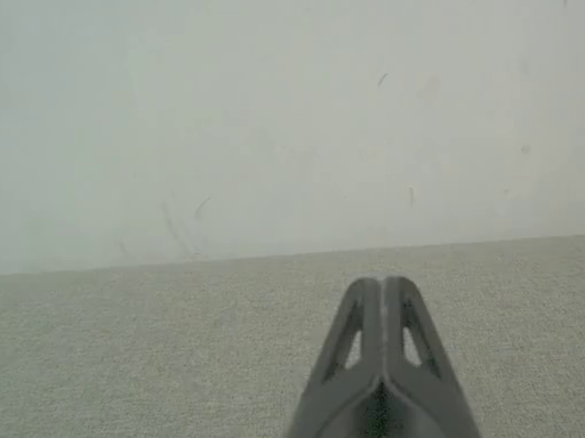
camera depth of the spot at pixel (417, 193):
60 centimetres.
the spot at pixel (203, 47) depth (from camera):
54 centimetres.
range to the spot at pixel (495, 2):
50 centimetres.
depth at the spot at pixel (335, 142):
58 centimetres.
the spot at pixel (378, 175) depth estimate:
59 centimetres.
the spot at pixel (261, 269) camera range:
45 centimetres.
